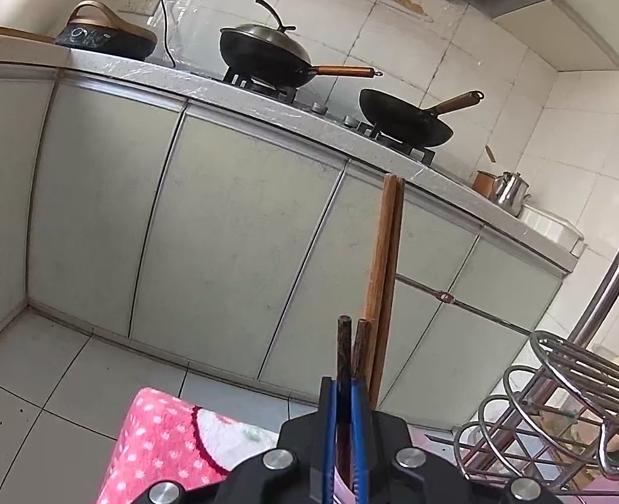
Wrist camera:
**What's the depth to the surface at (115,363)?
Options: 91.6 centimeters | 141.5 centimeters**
91.6 centimeters

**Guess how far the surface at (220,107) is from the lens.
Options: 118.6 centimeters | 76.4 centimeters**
76.4 centimeters

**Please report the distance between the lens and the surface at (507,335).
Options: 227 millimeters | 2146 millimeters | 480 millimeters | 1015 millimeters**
1015 millimeters

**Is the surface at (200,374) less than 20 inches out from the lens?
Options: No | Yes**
No

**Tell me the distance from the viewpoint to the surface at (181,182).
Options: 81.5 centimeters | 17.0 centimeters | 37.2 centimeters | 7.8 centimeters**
81.5 centimeters

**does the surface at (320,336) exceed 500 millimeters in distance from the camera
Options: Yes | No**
Yes

